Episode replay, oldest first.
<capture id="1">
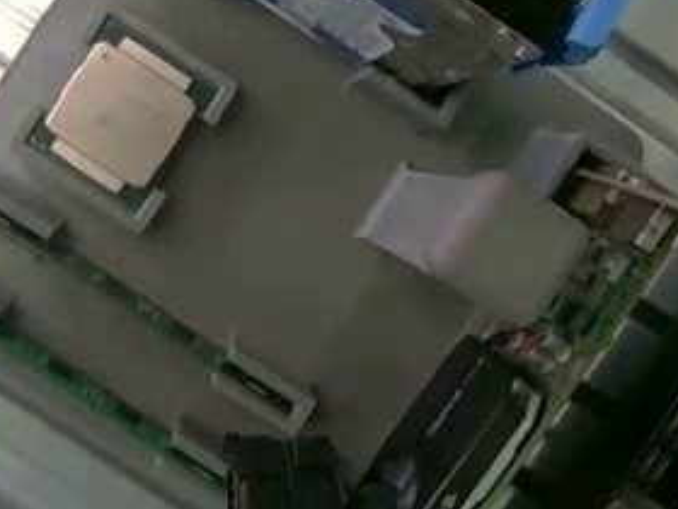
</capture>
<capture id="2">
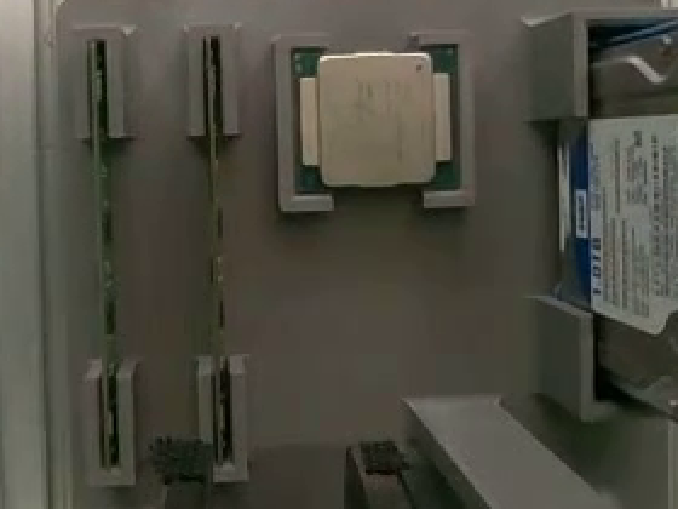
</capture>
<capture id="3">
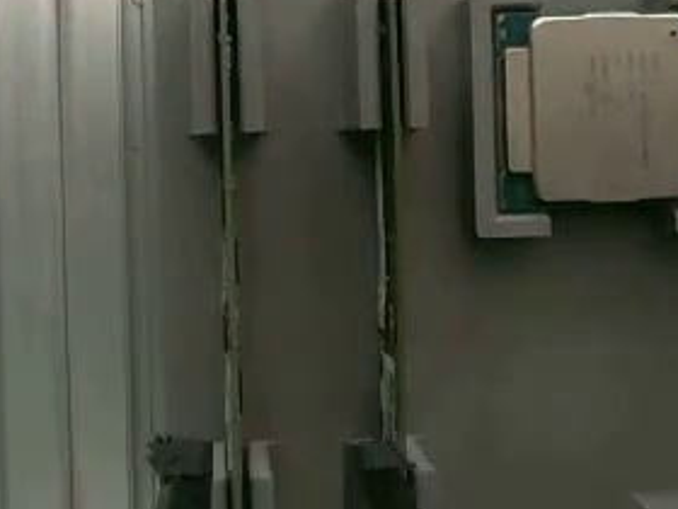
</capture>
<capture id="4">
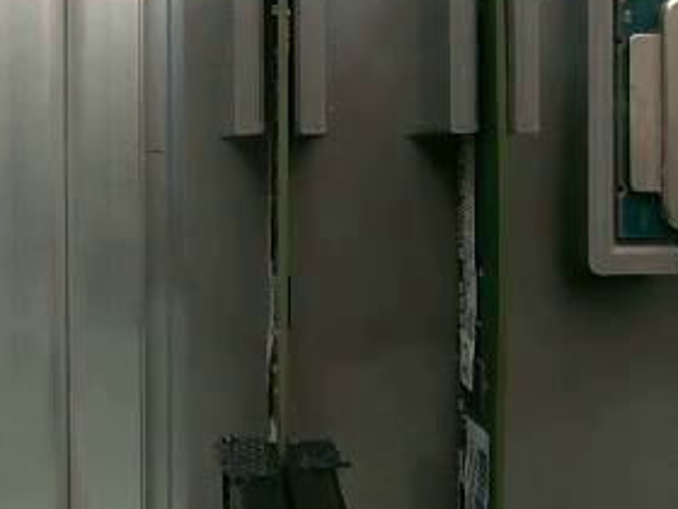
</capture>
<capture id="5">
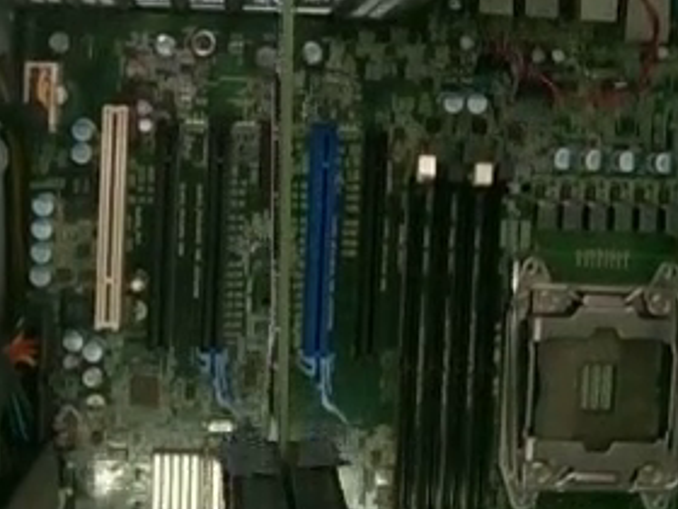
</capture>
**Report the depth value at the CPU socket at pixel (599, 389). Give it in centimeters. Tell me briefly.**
Maybe 40.2 cm.

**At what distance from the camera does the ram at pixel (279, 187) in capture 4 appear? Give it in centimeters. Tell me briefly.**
Its depth is about 15.9 cm.

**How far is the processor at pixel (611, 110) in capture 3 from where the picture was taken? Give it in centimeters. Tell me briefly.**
I'd say 22.4 cm.

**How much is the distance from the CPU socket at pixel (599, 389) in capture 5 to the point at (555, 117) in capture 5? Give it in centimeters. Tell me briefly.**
Best guess: 11.1 cm.

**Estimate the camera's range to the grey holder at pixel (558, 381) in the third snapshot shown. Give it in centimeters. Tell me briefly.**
It's about 24.3 cm away.

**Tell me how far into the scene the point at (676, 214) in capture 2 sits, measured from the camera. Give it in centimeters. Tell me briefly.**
Close to 25.2 cm.

